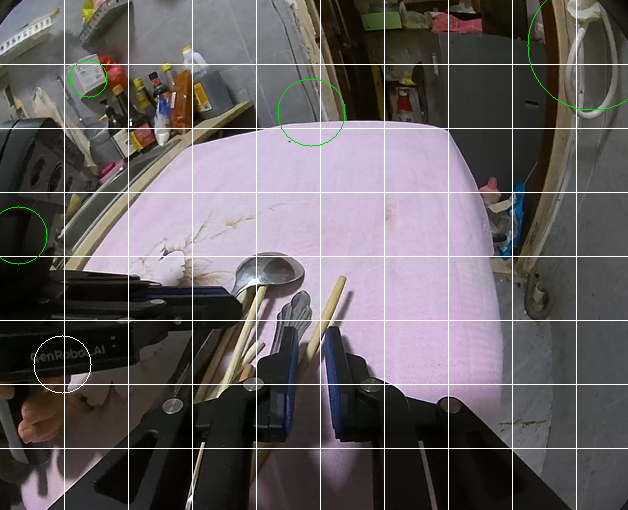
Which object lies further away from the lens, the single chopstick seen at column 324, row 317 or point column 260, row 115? point column 260, row 115
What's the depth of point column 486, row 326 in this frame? roughly 0.109 meters
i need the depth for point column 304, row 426 roughly 0.101 meters
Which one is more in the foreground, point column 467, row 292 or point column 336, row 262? point column 467, row 292
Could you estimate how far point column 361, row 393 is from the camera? roughly 0.075 meters
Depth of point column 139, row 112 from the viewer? roughly 0.584 meters
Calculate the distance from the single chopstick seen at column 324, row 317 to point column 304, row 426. roughly 0.056 meters
